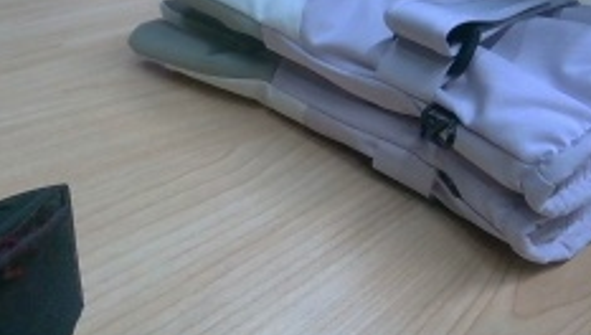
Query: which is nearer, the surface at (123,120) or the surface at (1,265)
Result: the surface at (1,265)
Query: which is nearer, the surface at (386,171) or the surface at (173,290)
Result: the surface at (173,290)
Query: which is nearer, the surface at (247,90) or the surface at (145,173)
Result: the surface at (145,173)
